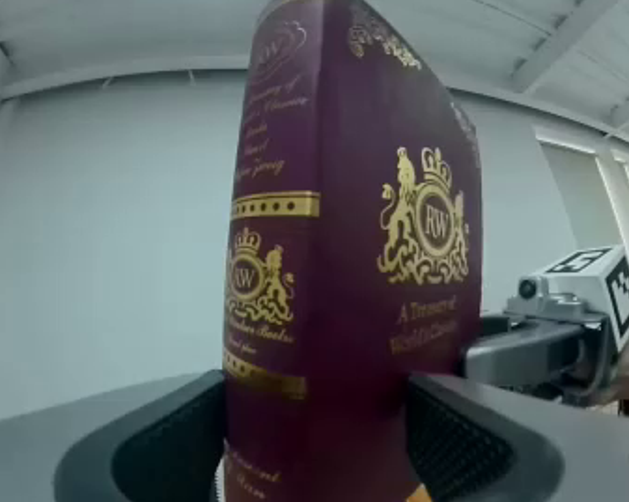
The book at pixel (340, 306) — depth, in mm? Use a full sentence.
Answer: The estimated depth of the book at pixel (340, 306) from the camera is 89 millimeters.
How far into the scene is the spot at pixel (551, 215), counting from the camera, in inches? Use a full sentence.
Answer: The distance from the camera to the spot at pixel (551, 215) is 71.3 inches.
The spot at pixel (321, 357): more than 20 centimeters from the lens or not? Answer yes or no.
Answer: no
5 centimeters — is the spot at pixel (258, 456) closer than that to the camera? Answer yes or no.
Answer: no
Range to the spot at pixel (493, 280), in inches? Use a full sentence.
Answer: Measured from the camera, the spot at pixel (493, 280) is 61.9 inches away.
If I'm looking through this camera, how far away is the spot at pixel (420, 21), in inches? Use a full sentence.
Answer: In camera coordinates, the spot at pixel (420, 21) has a depth of 55.8 inches.
